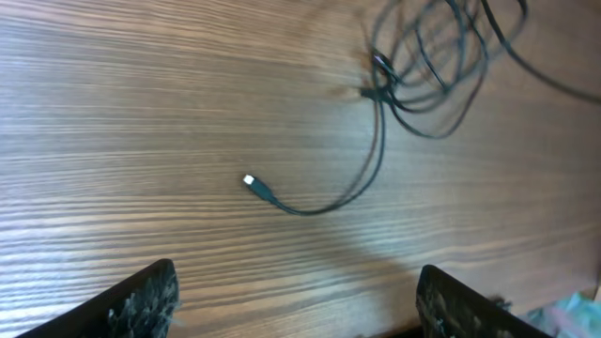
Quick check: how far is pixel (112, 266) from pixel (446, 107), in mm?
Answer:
394 mm
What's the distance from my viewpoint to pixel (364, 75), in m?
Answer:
0.316 m
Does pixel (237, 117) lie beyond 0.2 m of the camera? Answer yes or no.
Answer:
yes
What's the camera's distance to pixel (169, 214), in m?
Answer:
0.264 m
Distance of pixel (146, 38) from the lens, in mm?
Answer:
227 mm
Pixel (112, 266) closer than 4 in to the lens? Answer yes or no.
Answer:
no
